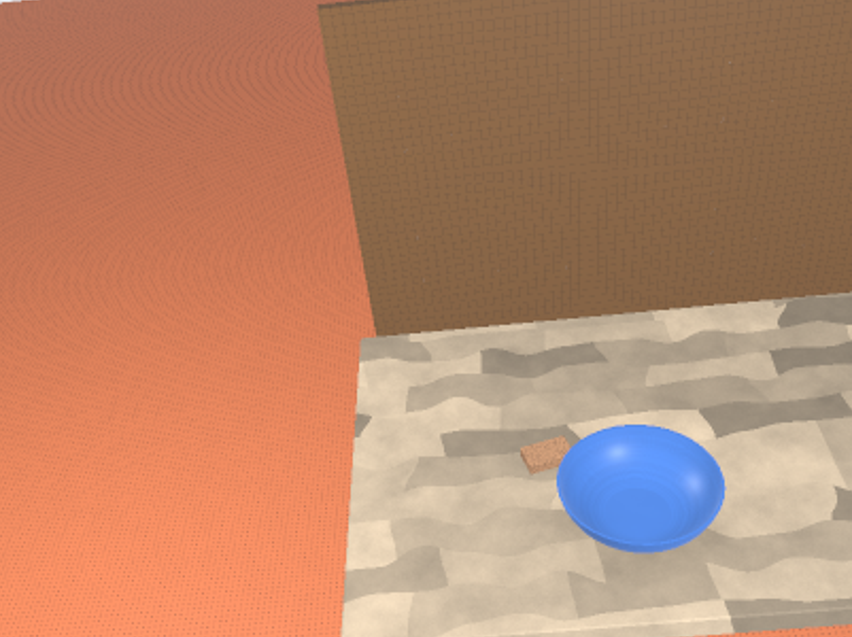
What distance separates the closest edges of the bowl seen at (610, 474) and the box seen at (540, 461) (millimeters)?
31 mm
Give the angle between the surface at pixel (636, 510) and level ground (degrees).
0°
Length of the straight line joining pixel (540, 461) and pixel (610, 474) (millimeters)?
82 mm
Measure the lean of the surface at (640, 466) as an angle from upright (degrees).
52°
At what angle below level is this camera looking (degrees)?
36°
